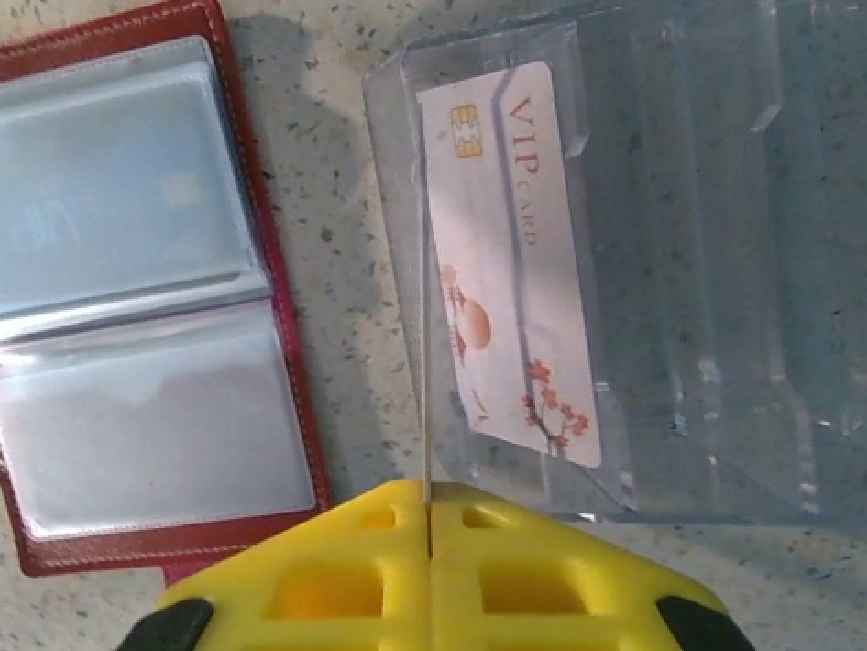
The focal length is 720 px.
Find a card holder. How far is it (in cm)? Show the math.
Pixel: (81, 164)
Endpoints: (49, 35), (184, 561)
Apparent size = √((184 - 49)² + (561 - 35)²) = 543 px
True size ≈ 15.4 cm
Distance = focal length · true size / apparent size = 720 · 15.4 / 543 = 20.4 cm
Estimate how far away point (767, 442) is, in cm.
18.9
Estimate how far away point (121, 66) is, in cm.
18.8
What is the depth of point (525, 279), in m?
0.15
